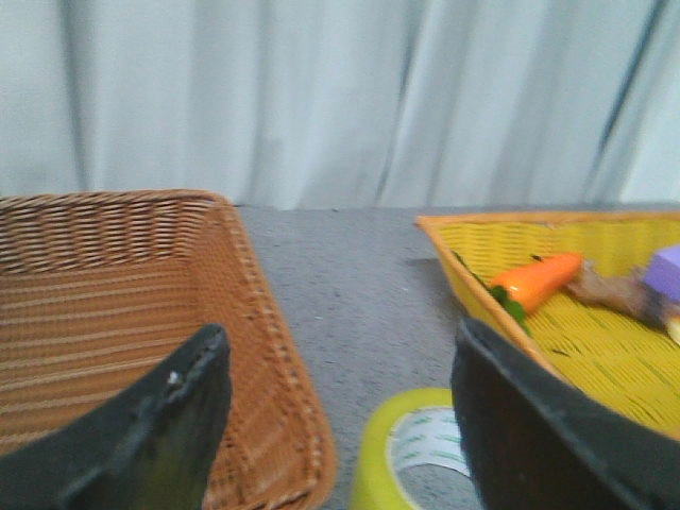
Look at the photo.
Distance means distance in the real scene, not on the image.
(1) Tell me how far it is between the spot at pixel (605, 38) and the spot at pixel (158, 55).
Solution: It comes to 21.1 inches.
(2) Can you tell if the spot at pixel (605, 38) is closer to the camera than the spot at pixel (158, 55)? (Y/N)
Solution: N
(3) please estimate depth for the spot at pixel (6, 259)
Solution: Approximately 17.0 inches.
